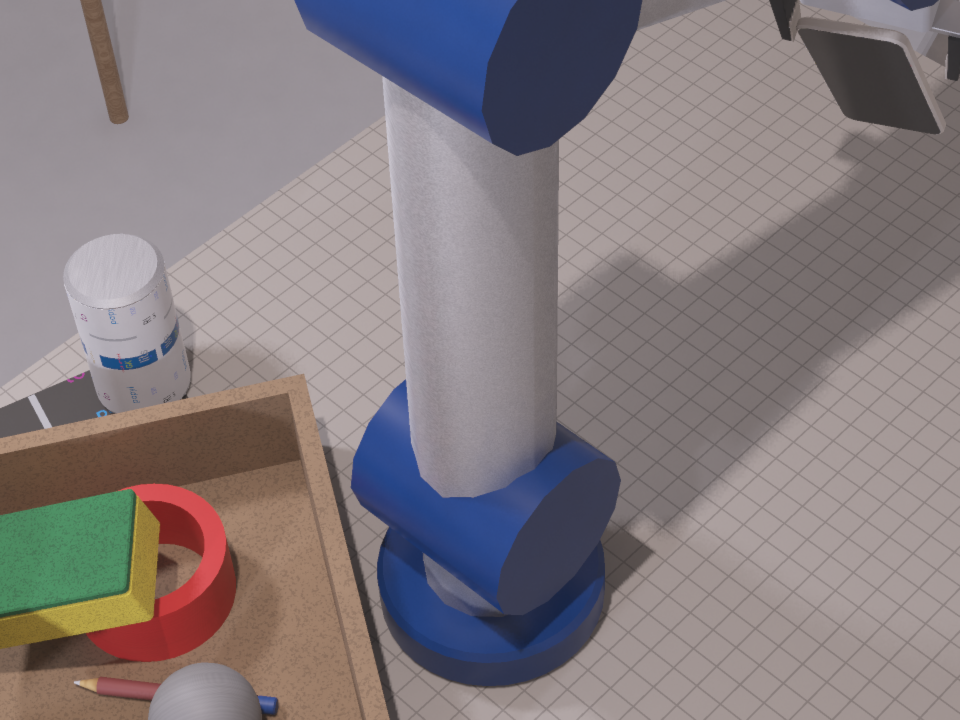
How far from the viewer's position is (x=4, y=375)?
258.8 centimetres

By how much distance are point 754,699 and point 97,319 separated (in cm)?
48.1

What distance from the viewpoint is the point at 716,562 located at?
4.194 feet

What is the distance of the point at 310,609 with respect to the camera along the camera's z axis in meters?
1.264

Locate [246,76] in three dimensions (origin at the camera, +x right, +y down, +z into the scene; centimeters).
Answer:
(-34.4, -41.8, 294.0)

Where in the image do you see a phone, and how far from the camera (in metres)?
[872, 74], 1.310 metres

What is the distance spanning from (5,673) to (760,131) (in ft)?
2.273

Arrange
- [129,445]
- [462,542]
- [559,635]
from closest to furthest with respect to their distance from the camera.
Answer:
[462,542], [559,635], [129,445]

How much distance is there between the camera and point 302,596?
1270 millimetres

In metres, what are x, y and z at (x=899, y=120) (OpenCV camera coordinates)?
(0.289, -0.165, 1.375)

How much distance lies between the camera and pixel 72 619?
1184mm

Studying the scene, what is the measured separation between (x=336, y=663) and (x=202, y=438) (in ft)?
0.577

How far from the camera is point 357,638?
116.4 cm

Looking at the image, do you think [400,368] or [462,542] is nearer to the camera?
[462,542]

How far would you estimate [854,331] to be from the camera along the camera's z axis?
1.398 m

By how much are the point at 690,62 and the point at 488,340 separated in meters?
0.625

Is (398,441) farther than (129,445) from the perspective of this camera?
No

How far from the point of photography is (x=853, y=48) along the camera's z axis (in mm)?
1278
